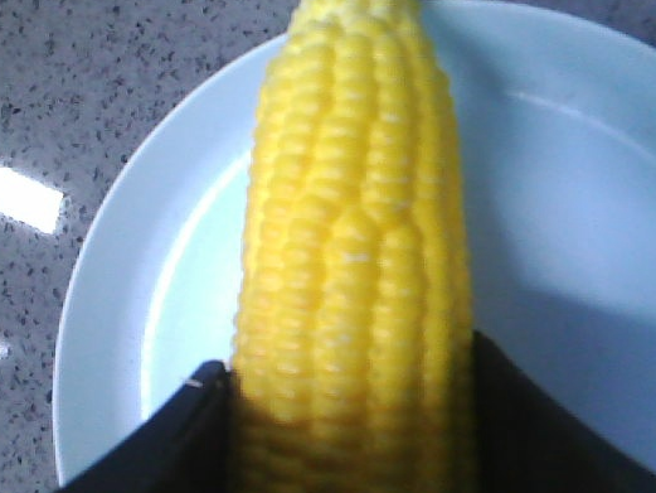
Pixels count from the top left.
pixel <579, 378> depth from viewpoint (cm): 13.9
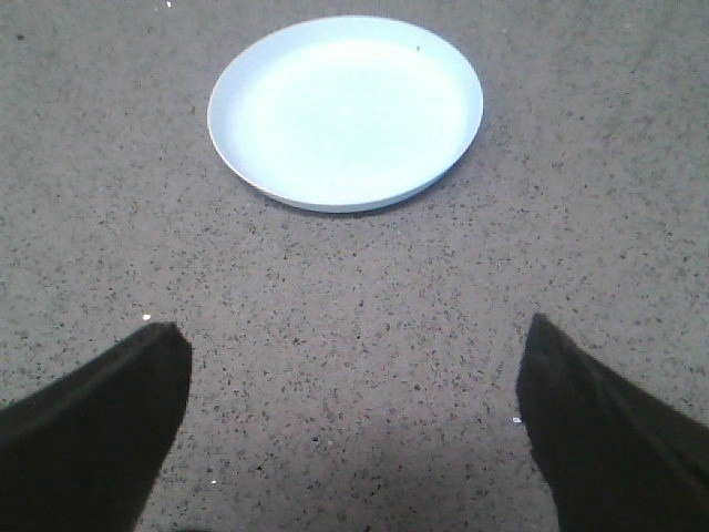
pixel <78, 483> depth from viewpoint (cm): 7.5
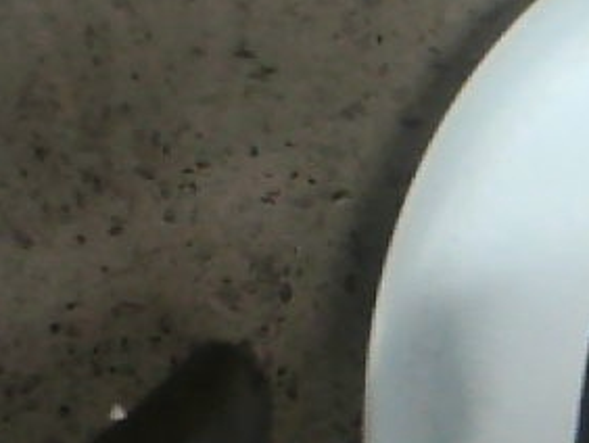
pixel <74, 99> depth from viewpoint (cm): 17.0
